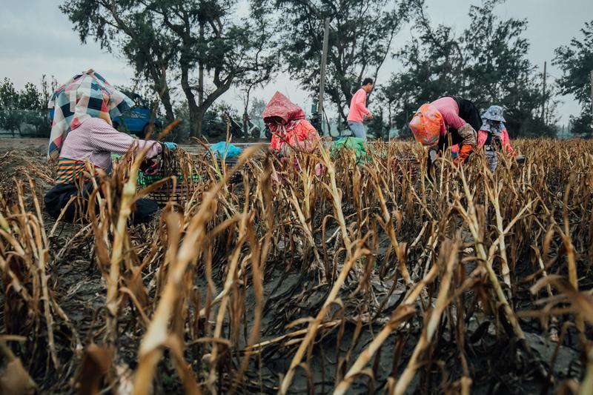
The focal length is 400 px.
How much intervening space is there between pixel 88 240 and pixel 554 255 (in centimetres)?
199

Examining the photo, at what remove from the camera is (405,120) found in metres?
21.1

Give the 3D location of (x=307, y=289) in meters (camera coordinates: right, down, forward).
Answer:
(0.04, 0.32, 1.40)

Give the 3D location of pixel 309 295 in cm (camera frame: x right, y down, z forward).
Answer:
(4, 32, 129)

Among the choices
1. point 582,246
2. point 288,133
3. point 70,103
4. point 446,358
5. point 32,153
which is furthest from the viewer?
point 32,153

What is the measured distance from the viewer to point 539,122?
19.6m

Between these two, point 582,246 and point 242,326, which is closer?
point 242,326

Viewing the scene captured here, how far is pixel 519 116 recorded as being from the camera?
19953 millimetres

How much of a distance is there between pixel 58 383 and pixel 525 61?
27.8m

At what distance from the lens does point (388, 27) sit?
2100cm

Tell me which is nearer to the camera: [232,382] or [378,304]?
[232,382]

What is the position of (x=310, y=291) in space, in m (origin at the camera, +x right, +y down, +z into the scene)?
(0.04, 0.29, 1.25)

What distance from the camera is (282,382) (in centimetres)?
76

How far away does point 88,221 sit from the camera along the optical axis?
6.89 ft

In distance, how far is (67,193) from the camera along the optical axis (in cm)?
232

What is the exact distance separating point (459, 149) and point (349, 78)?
17.5 m

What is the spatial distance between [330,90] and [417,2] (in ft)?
24.6

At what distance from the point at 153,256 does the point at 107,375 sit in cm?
47

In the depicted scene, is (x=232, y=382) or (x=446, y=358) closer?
(x=232, y=382)

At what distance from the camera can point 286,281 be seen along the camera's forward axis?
5.15 feet

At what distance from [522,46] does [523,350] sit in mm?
27626

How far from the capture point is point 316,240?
1915 mm

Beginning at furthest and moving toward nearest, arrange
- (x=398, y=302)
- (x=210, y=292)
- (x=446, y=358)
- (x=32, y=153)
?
(x=32, y=153) > (x=398, y=302) > (x=446, y=358) > (x=210, y=292)
